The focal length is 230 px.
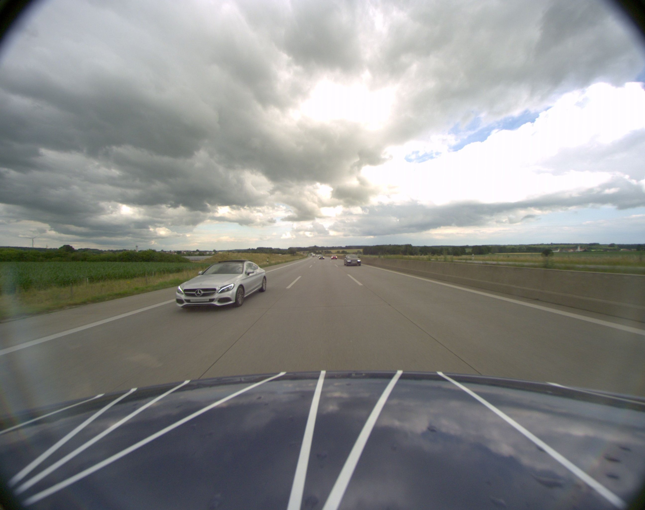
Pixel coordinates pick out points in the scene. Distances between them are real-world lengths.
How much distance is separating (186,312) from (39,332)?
305 cm

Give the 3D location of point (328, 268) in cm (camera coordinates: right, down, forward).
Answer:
(56, 124, 2551)

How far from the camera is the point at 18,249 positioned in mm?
61323

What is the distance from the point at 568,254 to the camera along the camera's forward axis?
27240 millimetres

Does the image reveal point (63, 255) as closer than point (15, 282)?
No

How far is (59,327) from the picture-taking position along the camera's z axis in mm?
5896

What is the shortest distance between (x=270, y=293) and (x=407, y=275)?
10.3 m

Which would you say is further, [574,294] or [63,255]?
[63,255]

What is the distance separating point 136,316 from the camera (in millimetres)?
6764

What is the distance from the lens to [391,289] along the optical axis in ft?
33.7

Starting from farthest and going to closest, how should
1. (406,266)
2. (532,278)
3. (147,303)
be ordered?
(406,266) > (147,303) > (532,278)

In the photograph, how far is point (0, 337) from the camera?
5.21 m

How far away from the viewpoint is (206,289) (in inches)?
257

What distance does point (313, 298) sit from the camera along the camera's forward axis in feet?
28.2

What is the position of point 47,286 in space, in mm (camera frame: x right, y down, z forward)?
(-23872, 2454, 19608)

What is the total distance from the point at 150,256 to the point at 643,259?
87560mm

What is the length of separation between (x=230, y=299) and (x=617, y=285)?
9218 millimetres

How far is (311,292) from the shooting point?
9.98 m

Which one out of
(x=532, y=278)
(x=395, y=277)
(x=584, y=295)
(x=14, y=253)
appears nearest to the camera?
(x=584, y=295)

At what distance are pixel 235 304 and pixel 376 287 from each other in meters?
6.44

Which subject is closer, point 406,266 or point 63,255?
point 406,266

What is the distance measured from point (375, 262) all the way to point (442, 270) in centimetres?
1532

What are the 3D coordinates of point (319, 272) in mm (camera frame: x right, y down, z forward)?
(-425, 1353, 21154)
